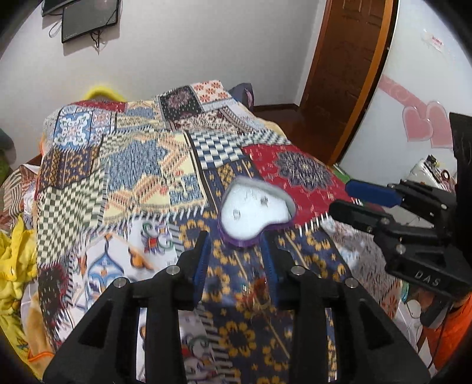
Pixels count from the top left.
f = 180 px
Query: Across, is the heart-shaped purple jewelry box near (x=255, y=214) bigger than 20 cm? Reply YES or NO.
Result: NO
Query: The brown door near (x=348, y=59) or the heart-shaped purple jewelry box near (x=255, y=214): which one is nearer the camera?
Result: The heart-shaped purple jewelry box
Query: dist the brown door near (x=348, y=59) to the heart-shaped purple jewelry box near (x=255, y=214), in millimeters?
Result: 1876 mm
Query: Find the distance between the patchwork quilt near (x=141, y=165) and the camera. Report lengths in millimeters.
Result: 274 mm
